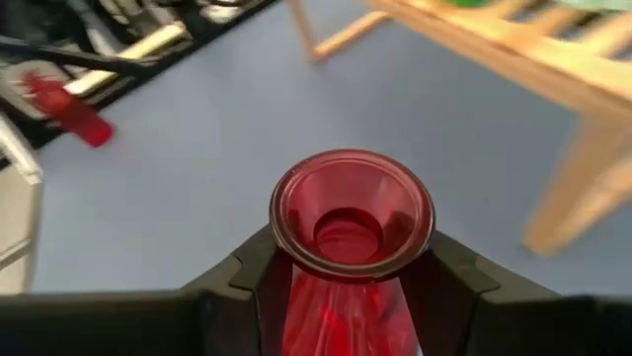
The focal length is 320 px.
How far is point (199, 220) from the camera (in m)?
0.376
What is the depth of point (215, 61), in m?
0.560
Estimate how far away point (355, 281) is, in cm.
7.5
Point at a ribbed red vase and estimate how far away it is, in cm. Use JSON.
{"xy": [352, 212], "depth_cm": 10.6}
